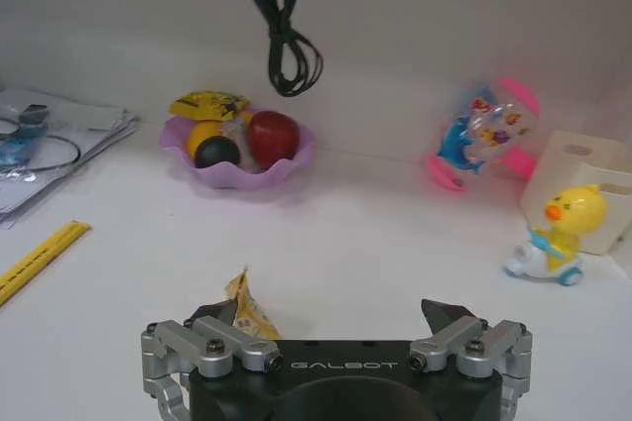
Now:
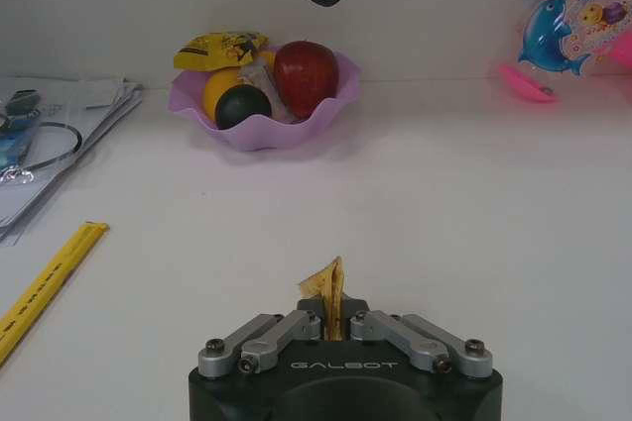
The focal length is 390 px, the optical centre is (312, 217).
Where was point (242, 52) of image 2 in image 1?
[226, 111]
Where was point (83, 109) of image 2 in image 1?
[86, 129]
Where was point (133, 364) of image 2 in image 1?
[93, 329]
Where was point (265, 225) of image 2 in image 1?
[216, 246]
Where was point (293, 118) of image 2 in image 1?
[257, 168]
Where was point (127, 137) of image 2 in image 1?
[118, 158]
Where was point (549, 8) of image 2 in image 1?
[459, 123]
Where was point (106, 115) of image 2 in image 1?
[104, 138]
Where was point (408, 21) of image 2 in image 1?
[361, 110]
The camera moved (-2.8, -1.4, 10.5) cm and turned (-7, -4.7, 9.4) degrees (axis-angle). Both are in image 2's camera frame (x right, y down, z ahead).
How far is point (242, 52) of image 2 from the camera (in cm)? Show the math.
Same point in image 1: (226, 111)
Lens distortion: small
With the camera's turn undone = (226, 111) rotated by (7, 4.7, -9.4) degrees = (236, 74)
Shift in y = 74 - 52 = 22 px
Pixels from centre = 74 - 217 = -143 px
Depth = (focal length * move down - pixels from centre * move ahead) / shift = (390 * (-1.4) - (-143) * 10.5) / 22 = (-546 - (-1501.5)) / 22 = 955.5 / 22 = 43.4 cm
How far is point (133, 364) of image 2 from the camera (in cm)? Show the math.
Same point in image 1: (93, 329)
Lens distortion: small
With the camera's turn undone = (93, 329) rotated by (7, 4.7, -9.4) degrees = (155, 305)
Shift in y = 305 - 364 = -59 px
Pixels from centre = 305 - 217 = 88 px
Depth = (focal length * move down - pixels from centre * move ahead) / shift = (390 * (-1.4) - 88 * 10.5) / (-59) = (-546 - 924) / (-59) = -1470 / (-59) = 24.9 cm
